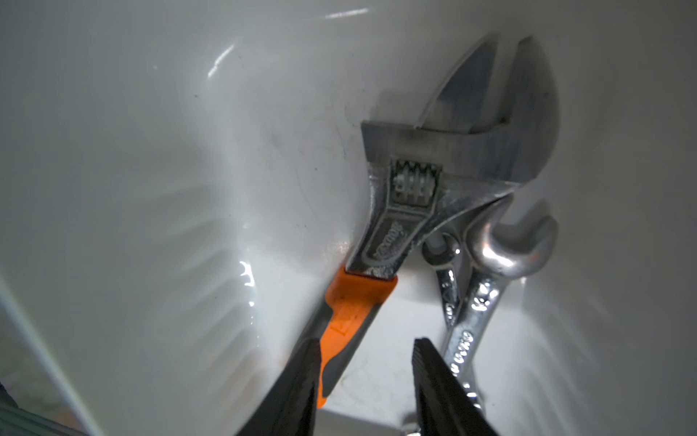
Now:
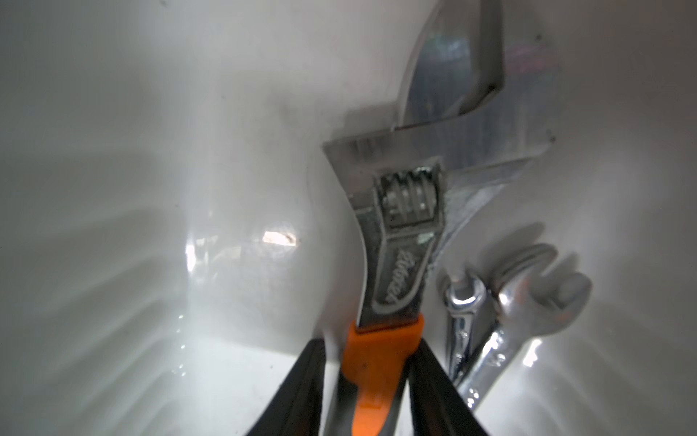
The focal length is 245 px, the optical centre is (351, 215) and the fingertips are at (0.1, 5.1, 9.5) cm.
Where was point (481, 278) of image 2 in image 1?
[454, 235]
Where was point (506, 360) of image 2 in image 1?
[493, 301]
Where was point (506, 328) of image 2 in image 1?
[485, 275]
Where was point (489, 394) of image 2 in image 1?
[484, 334]
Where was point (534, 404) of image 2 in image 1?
[529, 340]
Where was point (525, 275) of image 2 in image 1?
[491, 227]
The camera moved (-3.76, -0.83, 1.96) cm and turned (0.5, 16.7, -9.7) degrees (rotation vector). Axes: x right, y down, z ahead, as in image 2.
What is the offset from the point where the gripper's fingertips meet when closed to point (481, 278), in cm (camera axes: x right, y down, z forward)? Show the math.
In image 1: (454, 235)
Lens distortion: small
Without the rotation = (454, 235) rotated by (-0.5, -16.7, 9.7) degrees = (373, 246)
Parallax in x = 373 - 481 = -108 px
Pixels from centre = 373 - 351 = 22 px
Depth = (focal length * move right - pixels from centre * move ahead) / parallax = (245 * (-3.76) - 22 * 1.96) / (-108) = (-921.2 - 43.12) / (-108) = -964.32 / (-108) = 8.9 cm
Right of the camera = (x - centre x) * depth / focal length = (481 - 351) * 8.9 / 245 = 4.7 cm
Down from the camera = (y - centre y) * depth / focal length = (278 - 215) * 8.9 / 245 = 2.3 cm
From the fingertips = (right, down, depth) - fingertips = (4.7, 2.3, 8.9) - (0.1, 5.1, 9.5) = (4.6, -2.8, -0.6) cm
Between the fingers? no
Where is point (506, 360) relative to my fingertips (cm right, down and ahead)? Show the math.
In image 1: (493, 301)
Lens distortion: small
Without the rotation = (493, 301) rotated by (-0.5, -16.7, 9.7) degrees = (396, 309)
Parallax in x = 396 - 506 = -110 px
Pixels from centre = 396 - 351 = 45 px
Depth = (focal length * move right - pixels from centre * move ahead) / parallax = (245 * (-3.76) - 45 * 1.96) / (-110) = (-921.2 - 88.2) / (-110) = -1009.4 / (-110) = 9.2 cm
Right of the camera: about 5.8 cm
Down from the camera: about 5.1 cm
From the fingertips = (right, down, depth) - fingertips = (5.8, 5.1, 9.2) - (0.1, 5.1, 9.5) = (5.7, 0.0, -0.3) cm
Between the fingers? no
